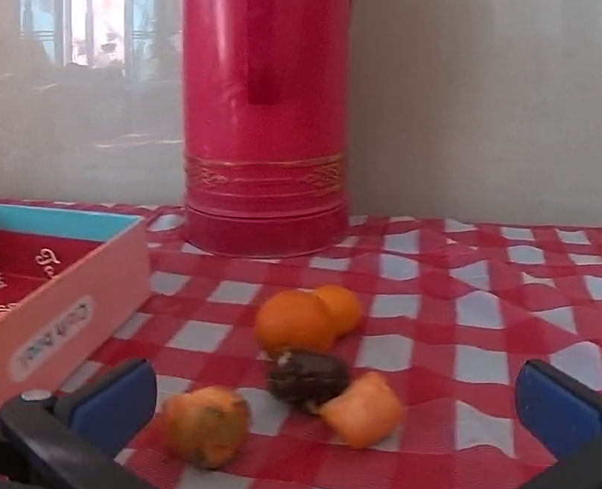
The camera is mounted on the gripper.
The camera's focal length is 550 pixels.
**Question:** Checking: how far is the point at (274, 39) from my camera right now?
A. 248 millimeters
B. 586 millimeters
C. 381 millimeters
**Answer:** C

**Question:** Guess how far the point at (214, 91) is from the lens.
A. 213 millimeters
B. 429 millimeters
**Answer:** B

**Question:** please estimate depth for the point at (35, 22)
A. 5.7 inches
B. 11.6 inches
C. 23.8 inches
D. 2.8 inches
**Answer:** C

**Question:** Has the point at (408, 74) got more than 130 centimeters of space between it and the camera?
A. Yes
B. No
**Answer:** B

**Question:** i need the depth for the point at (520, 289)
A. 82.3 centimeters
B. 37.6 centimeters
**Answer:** B

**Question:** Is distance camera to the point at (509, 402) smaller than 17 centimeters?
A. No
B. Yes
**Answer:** A

